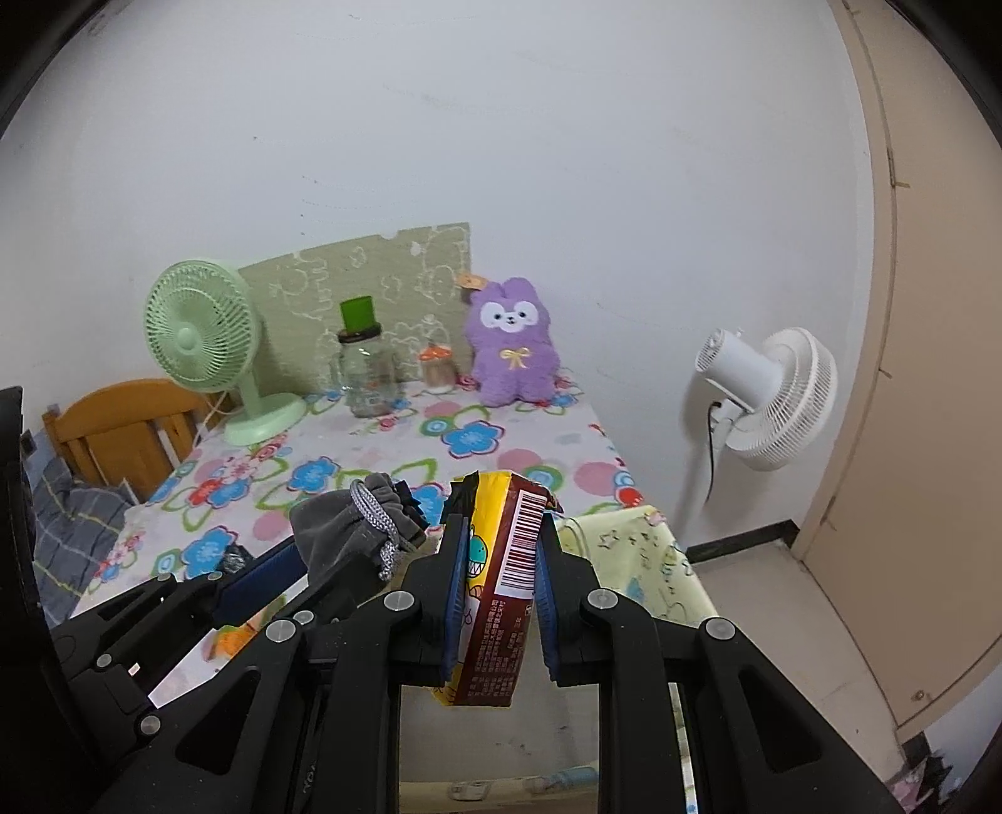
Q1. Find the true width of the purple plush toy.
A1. 12.1 cm.

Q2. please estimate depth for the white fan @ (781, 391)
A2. 53.9 cm.

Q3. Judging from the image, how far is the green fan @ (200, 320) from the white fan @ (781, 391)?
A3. 92.7 cm.

